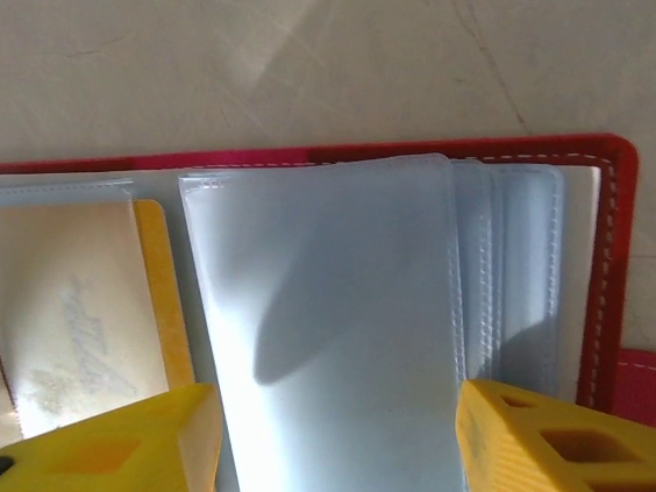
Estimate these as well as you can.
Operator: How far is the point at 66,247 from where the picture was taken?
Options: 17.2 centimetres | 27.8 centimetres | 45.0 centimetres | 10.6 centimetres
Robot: 10.6 centimetres
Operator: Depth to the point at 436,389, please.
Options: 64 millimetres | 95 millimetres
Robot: 95 millimetres
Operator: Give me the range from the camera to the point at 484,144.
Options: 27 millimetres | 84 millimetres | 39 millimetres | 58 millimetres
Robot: 84 millimetres
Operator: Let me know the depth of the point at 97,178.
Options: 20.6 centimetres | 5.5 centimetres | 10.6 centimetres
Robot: 10.6 centimetres
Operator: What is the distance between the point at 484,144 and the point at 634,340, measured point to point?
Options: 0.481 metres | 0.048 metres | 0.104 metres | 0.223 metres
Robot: 0.048 metres
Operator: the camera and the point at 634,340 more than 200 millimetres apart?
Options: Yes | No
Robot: No
